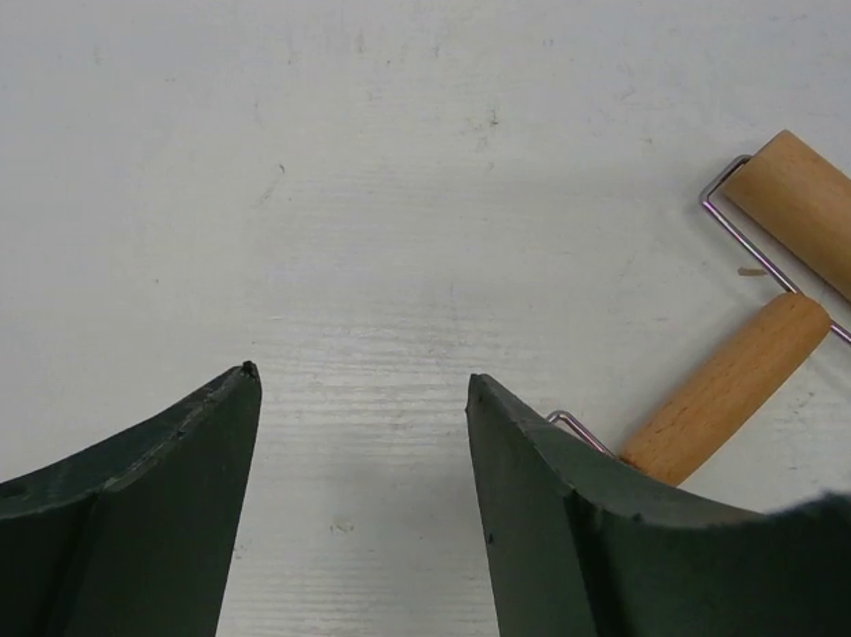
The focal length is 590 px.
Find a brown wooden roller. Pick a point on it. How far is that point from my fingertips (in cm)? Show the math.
Where the fingertips would meet: pixel (359, 383), depth ≈ 14.9 cm
Brown wooden roller: pixel (747, 369), depth ≈ 20.8 cm
Forward = object depth - fingertip depth = 20.8 - 14.9 = 5.9 cm
Right of the fingertips ≈ 13.5 cm
Down from the fingertips ≈ 0.2 cm
Total distance = sqrt(forward^2 + right^2 + down^2) = sqrt(5.9^2 + 13.5^2 + 0.2^2) = 14.7 cm
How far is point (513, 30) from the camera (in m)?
0.274
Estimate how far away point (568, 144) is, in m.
0.259
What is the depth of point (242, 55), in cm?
28.2
